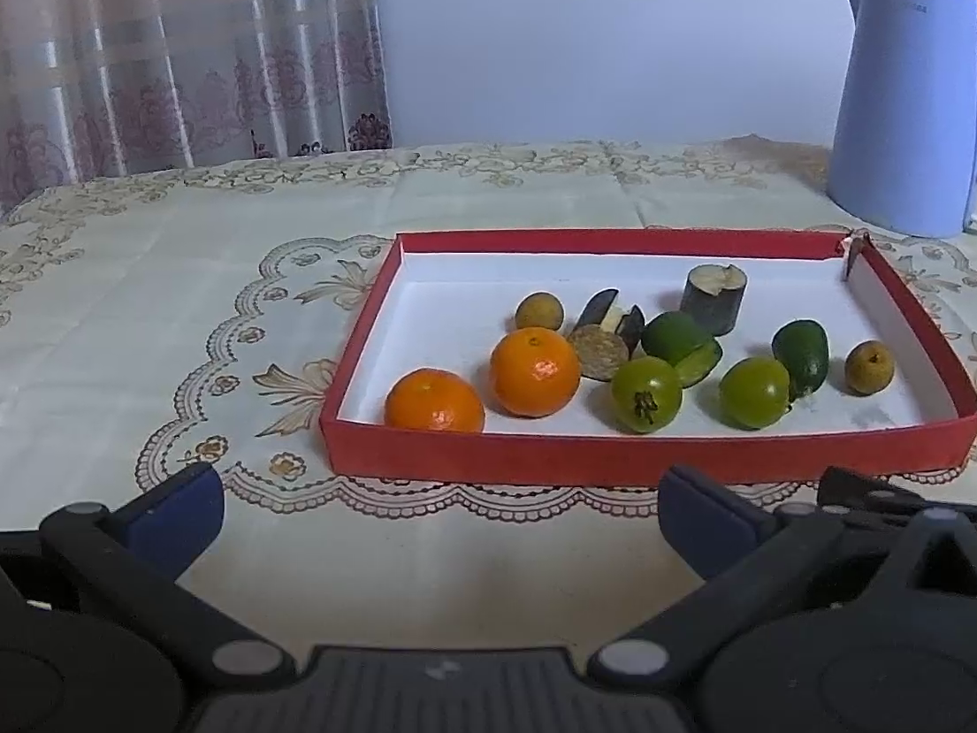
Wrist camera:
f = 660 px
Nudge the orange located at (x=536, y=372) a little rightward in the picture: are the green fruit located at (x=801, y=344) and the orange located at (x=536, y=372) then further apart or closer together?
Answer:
Closer together.
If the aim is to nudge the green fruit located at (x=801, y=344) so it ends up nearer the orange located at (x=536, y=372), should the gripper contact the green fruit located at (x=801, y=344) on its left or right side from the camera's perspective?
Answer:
Right.
